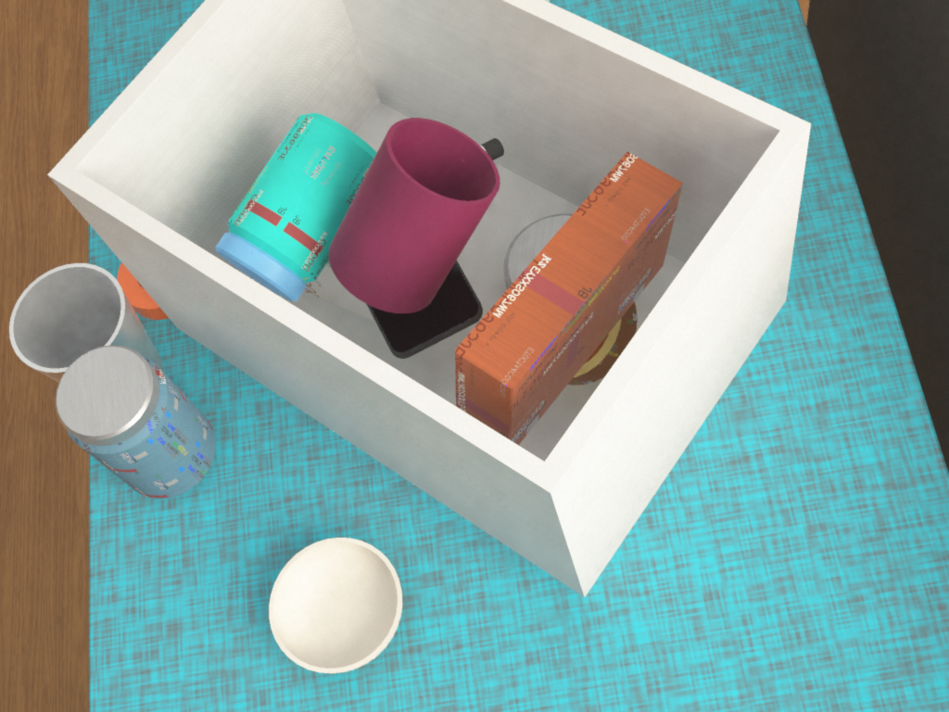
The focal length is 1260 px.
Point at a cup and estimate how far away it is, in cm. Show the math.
Pixel: (74, 319)
Endpoints: (9, 330), (135, 314)
Size in pixels = sqrt((135 - 9)^2 + (330 - 314)^2) = 127 px
Actual size ≈ 8.9 cm
Distance from the camera = focal length * actual size / size in pixels = 1260 * 8.9 / 127 = 88.3 cm
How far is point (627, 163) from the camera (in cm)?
76.9
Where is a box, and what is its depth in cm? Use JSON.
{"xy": [567, 299], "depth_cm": 72.1}
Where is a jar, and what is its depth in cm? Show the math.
Pixel: (297, 206)
Endpoints: (259, 176), (337, 228)
Size in pixels = sqrt((337 - 259)^2 + (228 - 176)^2) = 94 px
Actual size ≈ 6.2 cm
Distance from the camera = focal length * actual size / size in pixels = 1260 * 6.2 / 94 = 83.1 cm
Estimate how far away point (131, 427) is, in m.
0.82
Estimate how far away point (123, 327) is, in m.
0.88
